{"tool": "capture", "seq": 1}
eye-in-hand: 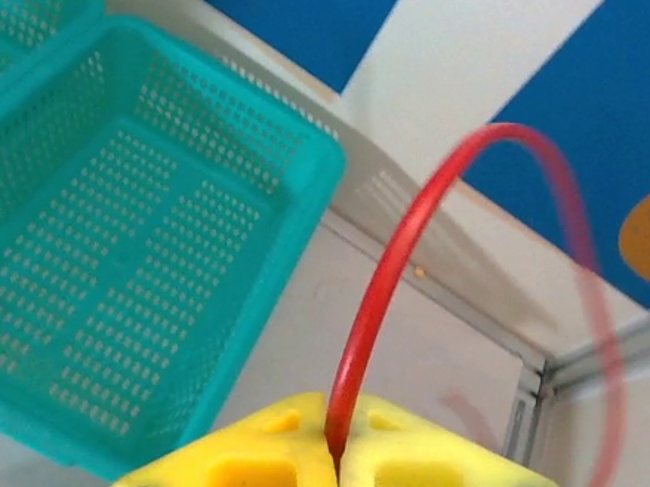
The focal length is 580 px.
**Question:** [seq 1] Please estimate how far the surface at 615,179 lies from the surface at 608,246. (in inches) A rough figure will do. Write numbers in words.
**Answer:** three inches

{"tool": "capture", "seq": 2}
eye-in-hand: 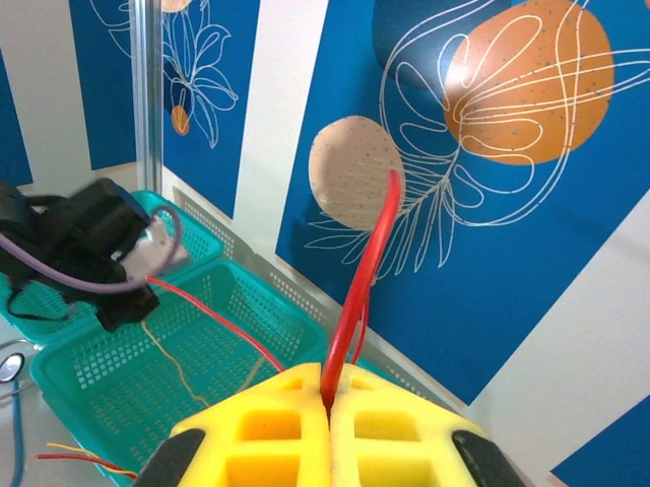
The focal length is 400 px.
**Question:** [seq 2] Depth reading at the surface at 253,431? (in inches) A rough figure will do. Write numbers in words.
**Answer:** three inches

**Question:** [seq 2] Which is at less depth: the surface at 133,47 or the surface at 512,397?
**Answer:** the surface at 512,397

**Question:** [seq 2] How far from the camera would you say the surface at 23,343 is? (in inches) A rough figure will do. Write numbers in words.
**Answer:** twenty-five inches

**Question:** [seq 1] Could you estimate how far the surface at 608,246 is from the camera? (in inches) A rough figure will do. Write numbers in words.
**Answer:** twenty-two inches

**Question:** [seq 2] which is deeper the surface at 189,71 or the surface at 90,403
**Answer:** the surface at 189,71

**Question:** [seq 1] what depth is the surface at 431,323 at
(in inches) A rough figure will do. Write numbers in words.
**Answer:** twenty-five inches

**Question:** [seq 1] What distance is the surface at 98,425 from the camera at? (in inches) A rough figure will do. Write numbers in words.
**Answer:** eighteen inches

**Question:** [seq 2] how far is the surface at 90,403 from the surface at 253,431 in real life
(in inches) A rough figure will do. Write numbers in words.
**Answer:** twenty-five inches

